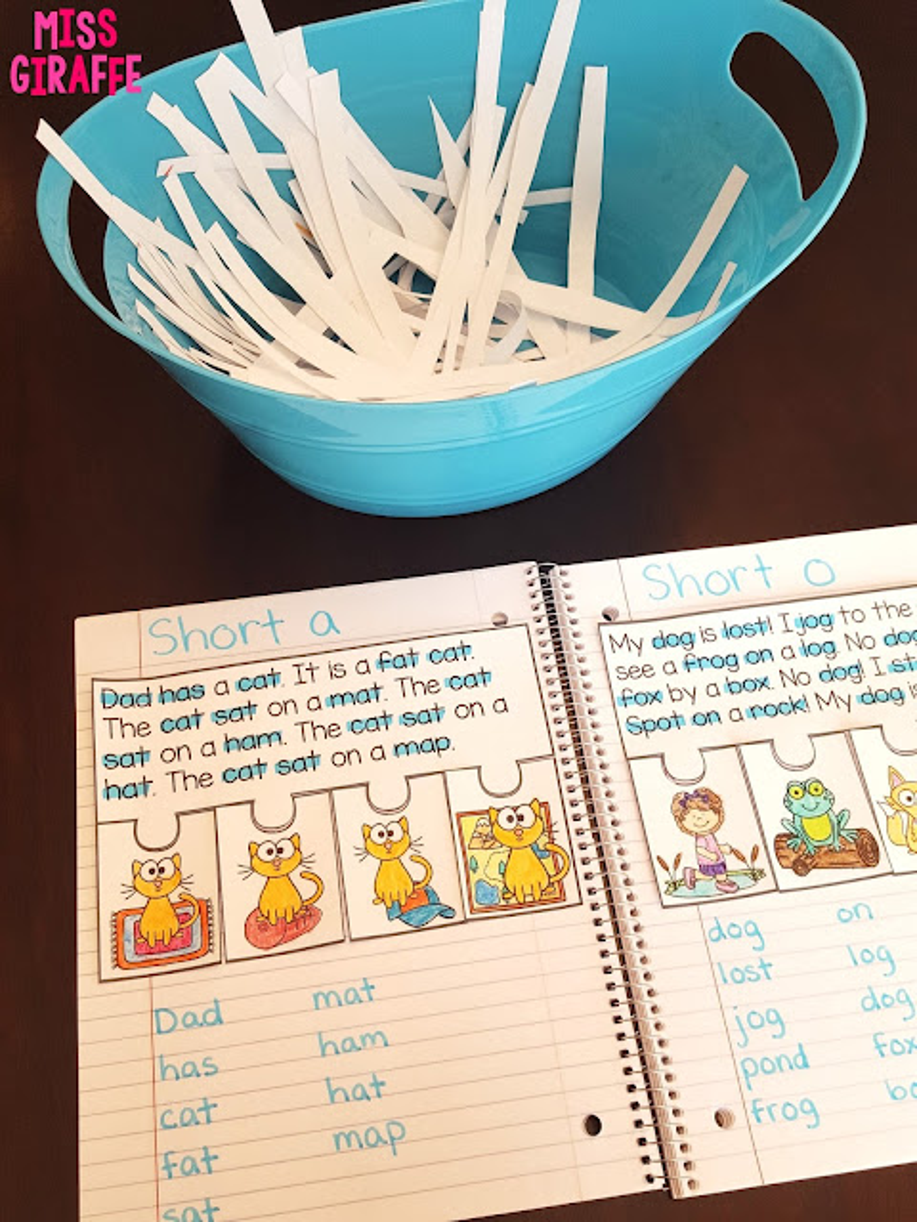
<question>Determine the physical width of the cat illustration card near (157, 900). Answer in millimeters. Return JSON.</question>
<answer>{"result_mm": 47}</answer>
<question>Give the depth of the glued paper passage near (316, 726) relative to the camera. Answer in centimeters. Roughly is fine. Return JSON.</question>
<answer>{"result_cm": 70}</answer>
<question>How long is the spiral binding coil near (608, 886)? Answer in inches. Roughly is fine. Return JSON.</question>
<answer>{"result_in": 10}</answer>
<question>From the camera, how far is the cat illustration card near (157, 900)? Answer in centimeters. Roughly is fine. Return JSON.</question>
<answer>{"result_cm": 66}</answer>
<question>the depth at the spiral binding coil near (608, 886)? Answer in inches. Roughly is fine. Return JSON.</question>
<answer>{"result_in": 26}</answer>
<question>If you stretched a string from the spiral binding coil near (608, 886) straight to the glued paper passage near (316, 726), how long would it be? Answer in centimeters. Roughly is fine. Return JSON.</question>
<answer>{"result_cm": 14}</answer>
